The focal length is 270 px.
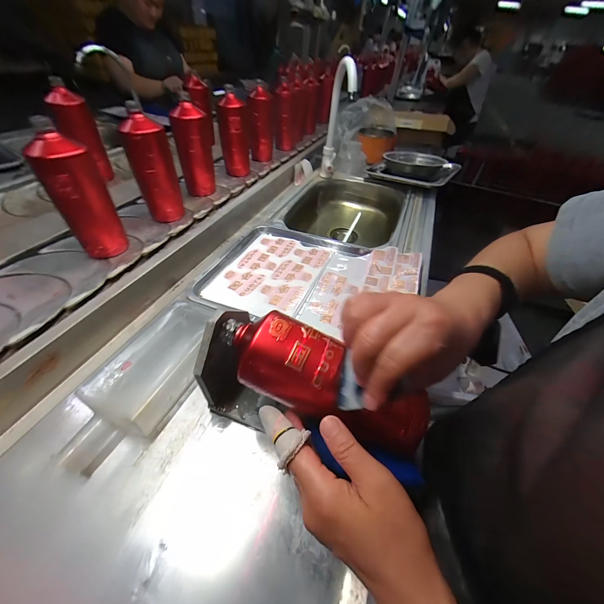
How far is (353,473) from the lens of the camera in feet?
0.638

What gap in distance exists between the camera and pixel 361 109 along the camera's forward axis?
1.058 metres

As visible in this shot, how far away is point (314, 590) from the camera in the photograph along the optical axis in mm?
230

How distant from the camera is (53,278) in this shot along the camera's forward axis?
46.6 cm

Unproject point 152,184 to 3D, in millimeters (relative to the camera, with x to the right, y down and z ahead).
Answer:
(-309, -242, 554)

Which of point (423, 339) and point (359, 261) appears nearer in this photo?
point (423, 339)

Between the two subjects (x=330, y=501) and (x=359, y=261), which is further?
(x=359, y=261)

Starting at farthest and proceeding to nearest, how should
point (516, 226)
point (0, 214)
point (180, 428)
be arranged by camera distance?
point (516, 226) > point (0, 214) > point (180, 428)

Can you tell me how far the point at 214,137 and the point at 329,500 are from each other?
1.149 m

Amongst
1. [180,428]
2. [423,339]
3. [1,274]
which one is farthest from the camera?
[1,274]

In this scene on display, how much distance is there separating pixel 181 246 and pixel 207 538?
45.7 cm

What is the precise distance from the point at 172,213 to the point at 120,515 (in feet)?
1.783

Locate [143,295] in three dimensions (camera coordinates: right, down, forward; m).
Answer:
(-0.293, -0.012, 0.496)

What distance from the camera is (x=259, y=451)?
0.307 m

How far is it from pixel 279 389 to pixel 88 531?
0.756 feet

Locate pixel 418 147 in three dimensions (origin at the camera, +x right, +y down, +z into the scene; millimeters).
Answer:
(560, -741, 1291)

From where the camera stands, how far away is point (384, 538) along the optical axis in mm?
171

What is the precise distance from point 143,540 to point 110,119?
1.599m

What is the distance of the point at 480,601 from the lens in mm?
210

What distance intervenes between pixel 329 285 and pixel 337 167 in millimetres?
639

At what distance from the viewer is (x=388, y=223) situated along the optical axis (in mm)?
868

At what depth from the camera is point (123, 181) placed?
730 mm

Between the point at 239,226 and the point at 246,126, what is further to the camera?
the point at 246,126
